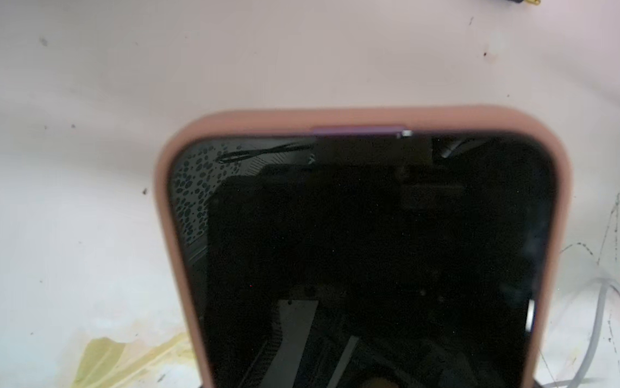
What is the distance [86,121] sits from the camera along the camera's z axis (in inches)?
5.27

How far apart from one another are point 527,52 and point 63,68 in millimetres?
204

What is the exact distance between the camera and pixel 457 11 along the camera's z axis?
0.538 ft

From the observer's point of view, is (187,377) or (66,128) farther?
(187,377)

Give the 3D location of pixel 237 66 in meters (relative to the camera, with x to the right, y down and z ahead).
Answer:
(-0.026, -0.045, 0.143)

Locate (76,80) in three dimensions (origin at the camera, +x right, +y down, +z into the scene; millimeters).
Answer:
(-73, -34, 131)

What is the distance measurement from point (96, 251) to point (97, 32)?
69mm

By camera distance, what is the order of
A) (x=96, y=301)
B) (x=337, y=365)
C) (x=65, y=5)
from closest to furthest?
(x=337, y=365), (x=65, y=5), (x=96, y=301)

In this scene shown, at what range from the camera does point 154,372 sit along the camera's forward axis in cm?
16.1

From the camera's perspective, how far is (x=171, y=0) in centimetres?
13.2

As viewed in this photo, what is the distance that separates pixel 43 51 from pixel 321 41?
0.090 meters

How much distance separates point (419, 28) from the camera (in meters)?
0.160

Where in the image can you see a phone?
[361,269]

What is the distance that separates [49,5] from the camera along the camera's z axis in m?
0.124

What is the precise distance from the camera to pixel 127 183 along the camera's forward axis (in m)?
0.142

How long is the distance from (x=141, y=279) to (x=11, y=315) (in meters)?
0.039

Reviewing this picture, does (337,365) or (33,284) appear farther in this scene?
(33,284)

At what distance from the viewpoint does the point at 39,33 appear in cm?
12.5
